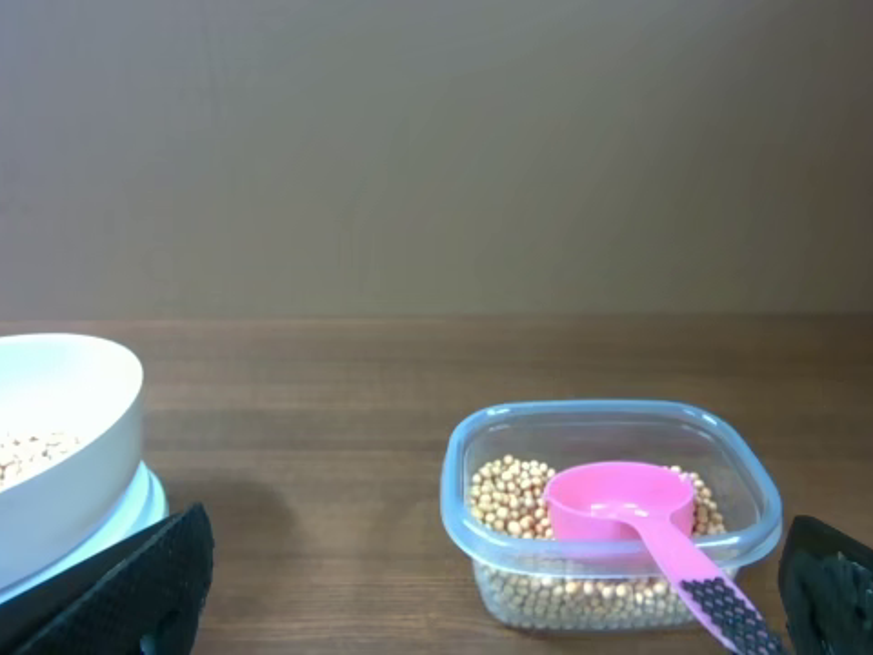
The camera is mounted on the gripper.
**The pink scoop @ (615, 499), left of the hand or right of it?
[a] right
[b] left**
a

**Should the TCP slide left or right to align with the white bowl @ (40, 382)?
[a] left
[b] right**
a

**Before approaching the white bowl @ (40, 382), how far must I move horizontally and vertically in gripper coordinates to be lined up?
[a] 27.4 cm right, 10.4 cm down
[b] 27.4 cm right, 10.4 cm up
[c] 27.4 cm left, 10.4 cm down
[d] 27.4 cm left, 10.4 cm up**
c

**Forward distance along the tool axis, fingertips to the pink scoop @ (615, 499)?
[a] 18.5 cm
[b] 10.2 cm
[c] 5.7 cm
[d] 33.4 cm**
a

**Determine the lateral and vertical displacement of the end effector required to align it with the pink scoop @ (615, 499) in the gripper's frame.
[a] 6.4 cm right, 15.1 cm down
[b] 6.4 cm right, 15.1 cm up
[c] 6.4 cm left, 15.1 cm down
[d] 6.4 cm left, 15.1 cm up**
a

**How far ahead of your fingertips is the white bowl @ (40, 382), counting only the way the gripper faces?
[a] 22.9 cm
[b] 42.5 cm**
a

